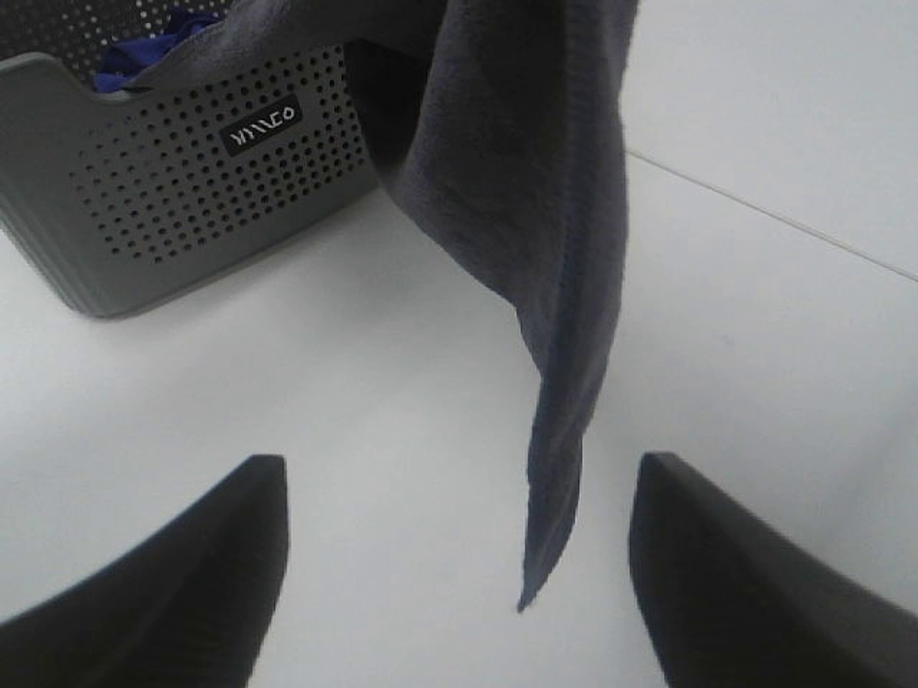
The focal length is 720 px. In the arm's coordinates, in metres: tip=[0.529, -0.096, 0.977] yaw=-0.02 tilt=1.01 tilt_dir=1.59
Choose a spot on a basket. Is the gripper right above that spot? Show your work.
Basket: at (188, 159)
Going straight down, the gripper lands: below the image
Offset right in the image ≈ -0.173 m
Offset up in the image ≈ 0.305 m
Image right, in the arm's axes = (cos(yaw), sin(yaw)) = (cos(-0.02), sin(-0.02)) = (1.000, -0.020)
Image up, in the arm's axes = (-sin(yaw), cos(yaw)) = (0.020, 1.000)
Move = offset right · image right + offset up · image up = -0.173 · (1.000, -0.020) + 0.305 · (0.020, 1.000) = (-0.167, 0.308) m
New position = tip + move = (0.529, -0.096) + (-0.167, 0.308) = (0.362, 0.212) m
Length of the move = √((-0.167)² + 0.308²) = 0.350 m
Lined up (within 0.02 m)? 0.350 ≥ 0.02, so no
